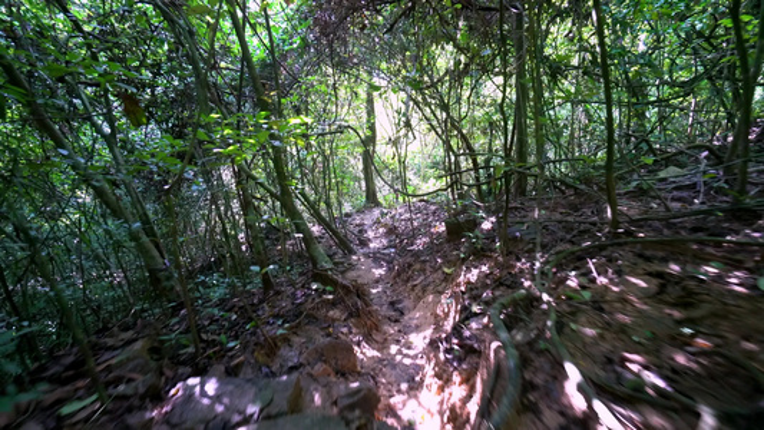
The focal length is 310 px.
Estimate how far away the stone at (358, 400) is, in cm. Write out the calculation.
Edges: (335, 400), (380, 400)
True size ~ 32.6 cm
Apparent size = 380 - 335 = 45 px
Distance from the camera = focal length * true size / apparent size = 310 * 32.6 / 45 = 224.6 cm
